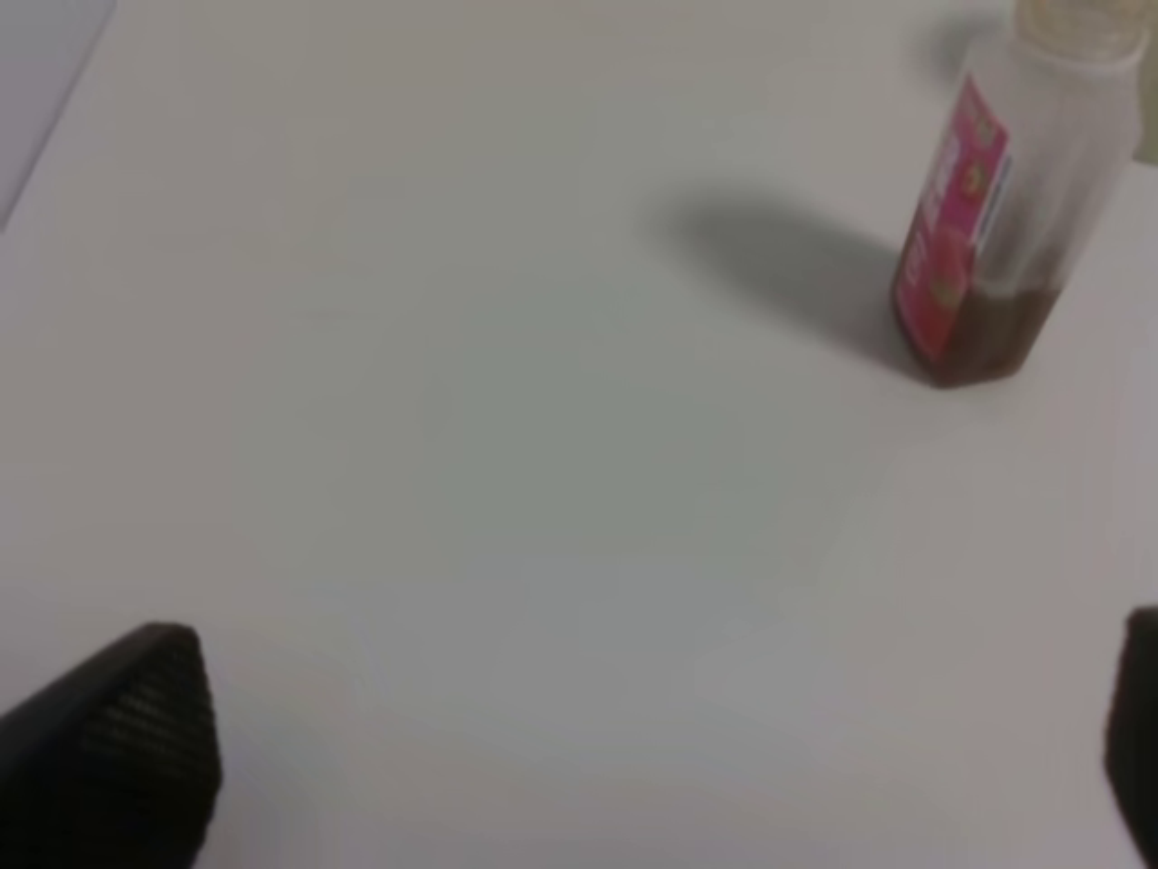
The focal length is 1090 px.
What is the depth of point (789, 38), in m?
0.55
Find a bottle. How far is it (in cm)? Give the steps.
Pixel: (987, 238)
Edge pixels: (934, 156), (1100, 213)
Size in pixels = sqrt((1100 - 934)^2 + (213 - 156)^2) = 176 px
Real size: about 5.6 cm
Distance = focal length * real size / size in pixels = 1090 * 5.6 / 176 = 34.7 cm
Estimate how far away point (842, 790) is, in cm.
31.2
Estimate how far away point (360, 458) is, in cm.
38.1
